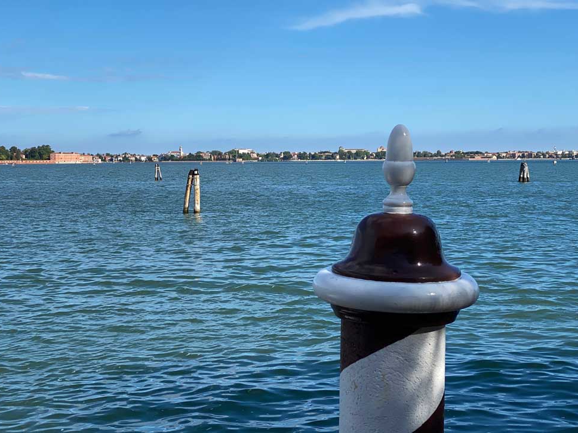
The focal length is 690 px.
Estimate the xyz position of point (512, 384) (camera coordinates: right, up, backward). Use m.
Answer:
(2.82, -2.13, -8.84)

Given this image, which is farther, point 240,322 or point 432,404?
point 240,322

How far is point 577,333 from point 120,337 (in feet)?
25.4

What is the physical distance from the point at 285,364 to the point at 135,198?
53.0m

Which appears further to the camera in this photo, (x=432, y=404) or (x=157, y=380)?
(x=157, y=380)

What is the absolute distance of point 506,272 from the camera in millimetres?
18940

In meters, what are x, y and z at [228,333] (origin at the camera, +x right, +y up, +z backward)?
(-1.05, -2.05, -12.09)

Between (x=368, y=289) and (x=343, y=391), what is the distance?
19.9 inches

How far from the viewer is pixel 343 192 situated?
7551cm

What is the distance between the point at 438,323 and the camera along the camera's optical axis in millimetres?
2464

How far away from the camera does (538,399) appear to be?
827cm

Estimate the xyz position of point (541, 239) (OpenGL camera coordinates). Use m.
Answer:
(10.09, -0.92, -27.97)

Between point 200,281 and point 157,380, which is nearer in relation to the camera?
point 157,380

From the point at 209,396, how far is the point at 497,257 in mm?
15734

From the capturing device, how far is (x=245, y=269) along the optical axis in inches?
782

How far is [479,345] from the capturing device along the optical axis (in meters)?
10.8

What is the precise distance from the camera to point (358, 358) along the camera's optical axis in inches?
99.2

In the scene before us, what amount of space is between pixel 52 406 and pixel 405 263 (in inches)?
279

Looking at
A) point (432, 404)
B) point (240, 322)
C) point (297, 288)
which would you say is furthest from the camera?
point (297, 288)

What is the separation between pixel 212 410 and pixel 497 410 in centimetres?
327

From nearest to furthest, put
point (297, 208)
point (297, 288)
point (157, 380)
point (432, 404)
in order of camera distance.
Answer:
point (432, 404)
point (157, 380)
point (297, 288)
point (297, 208)

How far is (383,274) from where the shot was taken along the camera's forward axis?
241 cm

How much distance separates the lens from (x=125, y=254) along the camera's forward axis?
2338cm
